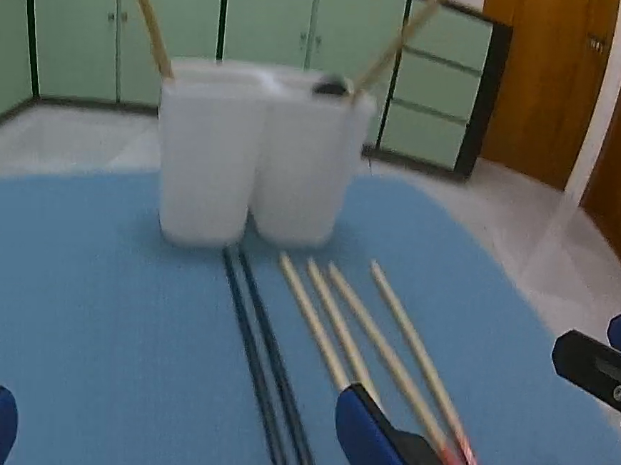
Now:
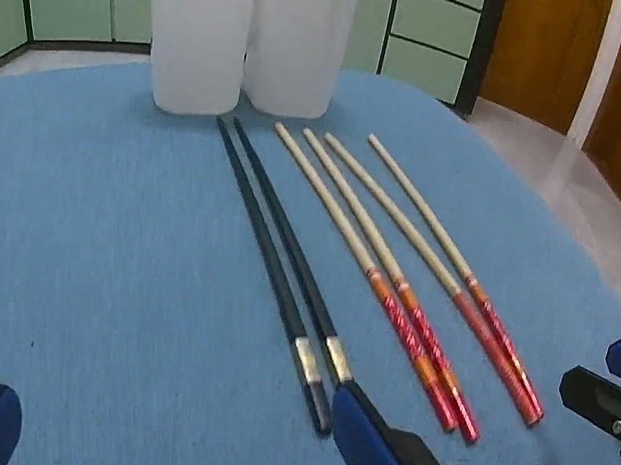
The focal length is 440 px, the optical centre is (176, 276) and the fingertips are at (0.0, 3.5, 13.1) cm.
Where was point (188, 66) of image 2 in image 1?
[196, 199]
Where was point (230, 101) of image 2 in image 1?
[236, 230]
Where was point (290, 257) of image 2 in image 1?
[286, 418]
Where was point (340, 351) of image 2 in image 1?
out of view
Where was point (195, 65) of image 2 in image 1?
[203, 199]
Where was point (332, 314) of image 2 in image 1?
out of view
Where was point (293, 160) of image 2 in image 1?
[295, 301]
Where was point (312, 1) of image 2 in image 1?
[322, 133]
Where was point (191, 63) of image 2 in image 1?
[199, 195]
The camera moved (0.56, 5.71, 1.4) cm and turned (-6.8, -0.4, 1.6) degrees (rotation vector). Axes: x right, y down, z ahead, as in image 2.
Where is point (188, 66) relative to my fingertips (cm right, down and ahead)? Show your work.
In image 1: (196, 199)
Lens distortion: too large to triangulate
Depth by eye ≈ 28.4 cm
Right of the camera ≈ 0.8 cm
Down from the camera ≈ -14.8 cm
Offset = (right, down, depth) - fingertips = (0.8, -14.8, 28.4) - (0.0, 3.5, 13.1) = (0.8, -18.3, 15.3) cm
Between the fingers? no
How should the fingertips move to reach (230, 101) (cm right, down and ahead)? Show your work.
In image 1: (236, 230)
Lens distortion: too large to triangulate
Depth by eye ≈ 31.3 cm
Right of the camera ≈ 4.1 cm
Down from the camera ≈ -13.3 cm
Offset = (right, down, depth) - fingertips = (4.1, -13.3, 31.3) - (0.0, 3.5, 13.1) = (4.1, -16.8, 18.2) cm
Between the fingers? no
